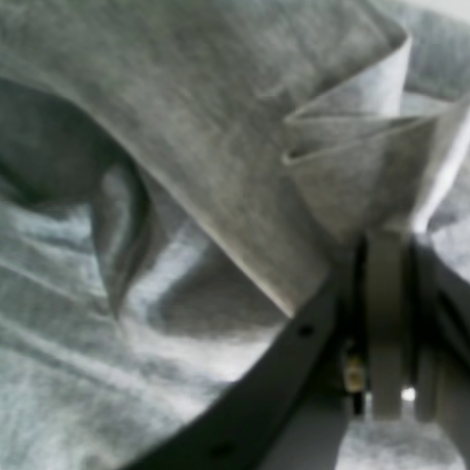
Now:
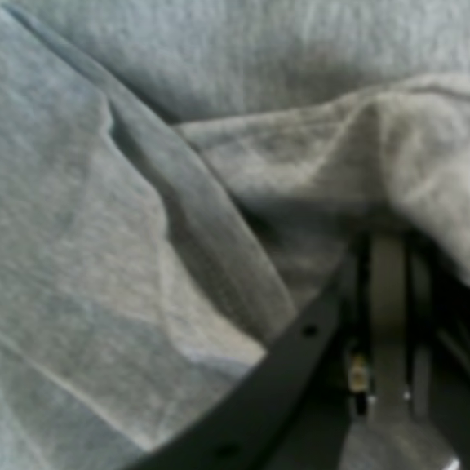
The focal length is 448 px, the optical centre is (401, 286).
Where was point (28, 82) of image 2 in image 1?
out of view
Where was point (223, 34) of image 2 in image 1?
out of view
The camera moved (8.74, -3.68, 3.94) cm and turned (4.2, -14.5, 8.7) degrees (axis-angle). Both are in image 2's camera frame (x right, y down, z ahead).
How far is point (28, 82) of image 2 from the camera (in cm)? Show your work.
Same point in image 1: out of view, so can't triangulate
Estimated depth ≈ 12.6 cm
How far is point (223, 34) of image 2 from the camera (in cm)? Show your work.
Same point in image 1: out of view, so can't triangulate
Estimated depth ≈ 11.6 cm
